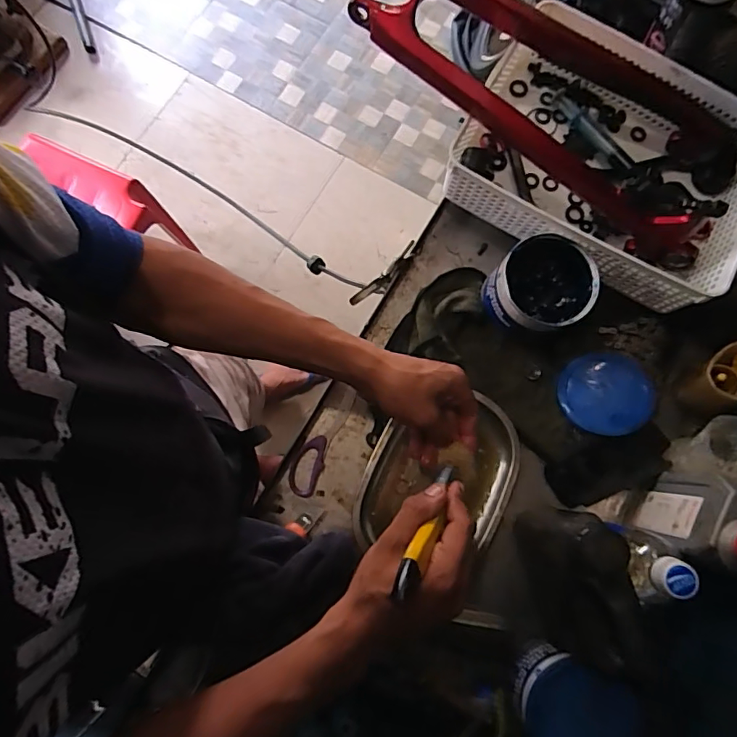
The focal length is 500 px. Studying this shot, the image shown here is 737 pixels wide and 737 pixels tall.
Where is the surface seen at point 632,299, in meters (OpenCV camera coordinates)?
(0.315, -0.083, 0.594)

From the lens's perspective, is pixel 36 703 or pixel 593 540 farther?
pixel 593 540

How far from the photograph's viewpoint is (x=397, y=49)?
1.653 ft

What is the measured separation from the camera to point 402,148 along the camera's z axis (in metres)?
1.63

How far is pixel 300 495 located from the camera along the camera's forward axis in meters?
0.57

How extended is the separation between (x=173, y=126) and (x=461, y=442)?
1.61m

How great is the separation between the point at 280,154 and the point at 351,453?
4.339 ft

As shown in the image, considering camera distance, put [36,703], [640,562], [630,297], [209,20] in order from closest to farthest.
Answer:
[36,703]
[640,562]
[630,297]
[209,20]

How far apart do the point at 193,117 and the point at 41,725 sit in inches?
69.80

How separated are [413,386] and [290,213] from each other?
1.27 m

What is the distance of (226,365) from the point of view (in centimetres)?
75.7

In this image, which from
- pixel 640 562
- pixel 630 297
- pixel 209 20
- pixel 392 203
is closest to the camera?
pixel 640 562

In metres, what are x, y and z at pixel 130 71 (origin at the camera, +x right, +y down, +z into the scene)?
(-0.793, -0.988, 1.656)

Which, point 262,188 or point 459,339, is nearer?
point 459,339

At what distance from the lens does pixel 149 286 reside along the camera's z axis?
408 millimetres

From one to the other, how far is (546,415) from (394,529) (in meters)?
0.27

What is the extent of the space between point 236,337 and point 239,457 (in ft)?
0.57

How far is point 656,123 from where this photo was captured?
0.64 meters

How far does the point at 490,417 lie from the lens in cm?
58.1

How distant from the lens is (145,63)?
167.8 cm

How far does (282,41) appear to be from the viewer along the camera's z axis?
5.570 ft

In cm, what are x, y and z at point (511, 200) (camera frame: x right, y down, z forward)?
(15.4, -18.1, 53.7)

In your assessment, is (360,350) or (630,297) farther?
(630,297)
